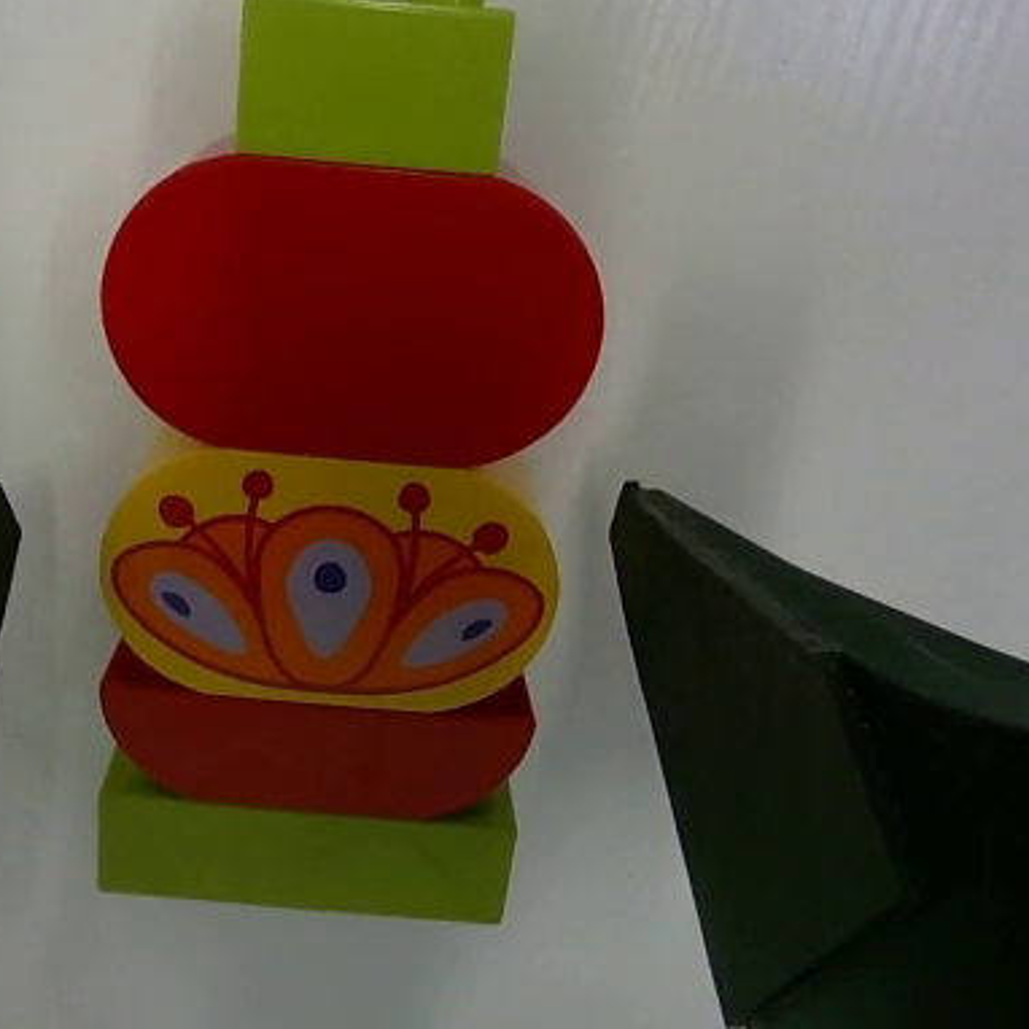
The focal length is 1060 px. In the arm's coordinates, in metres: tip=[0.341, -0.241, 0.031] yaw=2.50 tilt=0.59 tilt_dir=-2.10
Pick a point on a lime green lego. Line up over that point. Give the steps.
Lime green lego: pixel (351, 79)
Where the gripper would land: (309, 515)
Error right in the picture ≈ 0.008 m
Error up in the picture ≈ 0.060 m
Picture right, in the arm's axes = (cos(yaw), sin(yaw)) = (cos(2.50), sin(2.50)) = (-0.801, 0.598)
Picture up, in the arm's axes = (-sin(yaw), cos(yaw)) = (-0.598, -0.801)
Move = error right · picture right + error up · picture up = 0.008 · (-0.801, 0.598) + 0.060 · (-0.598, -0.801) = (-0.042, -0.043) m
New position = tip + move = (0.341, -0.241) + (-0.042, -0.043) = (0.299, -0.284) m
Distance to move = √((-0.042)² + (-0.043)²) = 0.060 m
Lined up already (within 0.02 m)? 0.060 ≥ 0.02, so no
